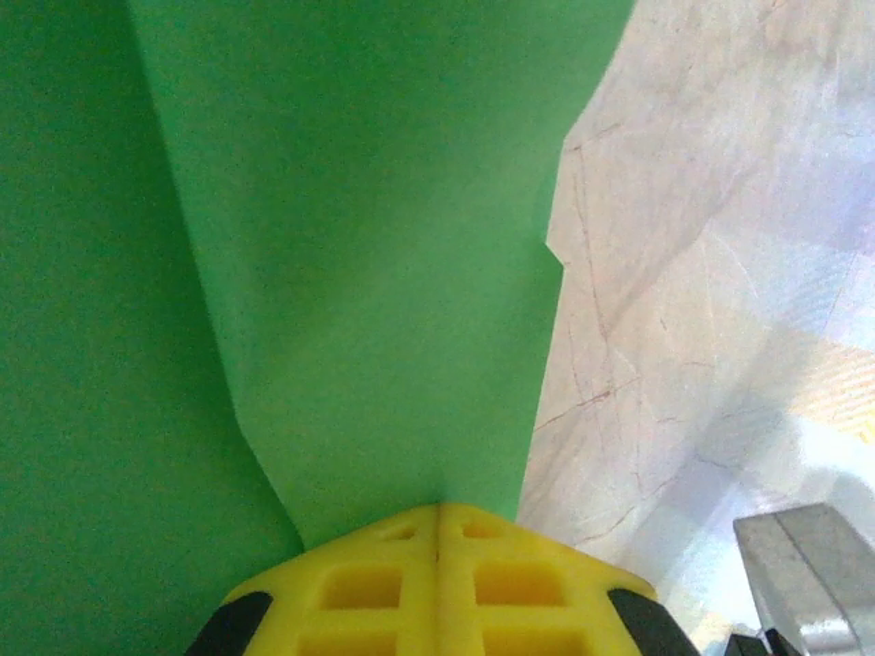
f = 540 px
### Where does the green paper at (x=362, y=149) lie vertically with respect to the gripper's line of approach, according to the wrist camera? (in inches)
Up by 2.5 in

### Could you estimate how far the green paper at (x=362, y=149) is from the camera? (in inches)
2.4 in

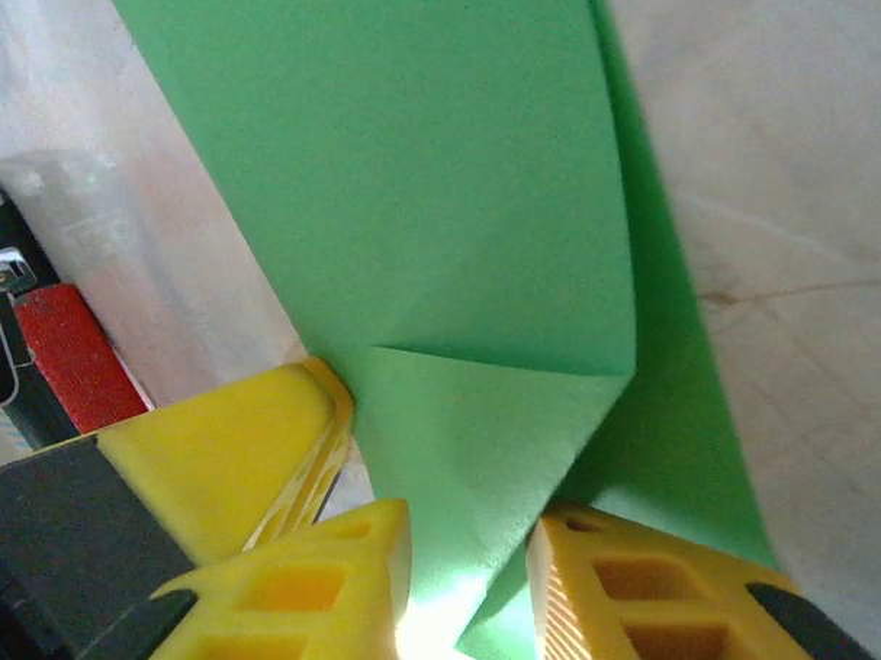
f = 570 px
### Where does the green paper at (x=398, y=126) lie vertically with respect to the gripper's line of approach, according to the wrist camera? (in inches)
Up by 2.4 in

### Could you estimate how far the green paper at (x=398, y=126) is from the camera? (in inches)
3.0 in

